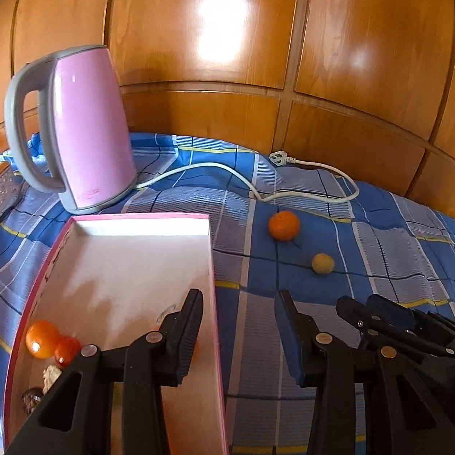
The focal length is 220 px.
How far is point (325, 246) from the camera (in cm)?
29.4
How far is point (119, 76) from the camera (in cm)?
32.9
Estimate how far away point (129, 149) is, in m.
0.298
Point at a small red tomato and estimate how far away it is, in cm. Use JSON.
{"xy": [67, 349], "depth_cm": 12.4}
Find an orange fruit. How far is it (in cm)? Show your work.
Location: (282, 224)
Opposite edges: (268, 225), (299, 225)
Size in pixels = 299 - 268 = 31 px
Real size ≈ 4.0 cm
Distance from the camera = focal length · real size / size in pixels = 220 · 4.0 / 31 = 28.4 cm
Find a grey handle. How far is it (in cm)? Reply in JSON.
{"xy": [51, 185], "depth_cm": 21.1}
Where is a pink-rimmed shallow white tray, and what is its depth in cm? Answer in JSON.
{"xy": [109, 278], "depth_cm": 20.7}
